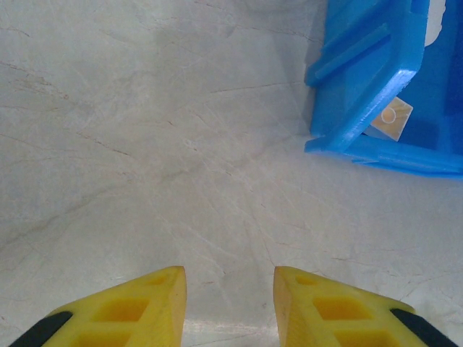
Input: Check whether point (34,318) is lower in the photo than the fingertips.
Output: yes
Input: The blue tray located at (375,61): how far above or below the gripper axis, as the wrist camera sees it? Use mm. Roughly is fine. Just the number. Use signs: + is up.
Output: 61
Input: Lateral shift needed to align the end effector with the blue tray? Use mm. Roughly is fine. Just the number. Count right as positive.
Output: 80
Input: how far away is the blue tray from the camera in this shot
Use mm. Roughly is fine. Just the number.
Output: 153
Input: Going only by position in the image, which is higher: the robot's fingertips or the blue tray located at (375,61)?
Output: the blue tray located at (375,61)
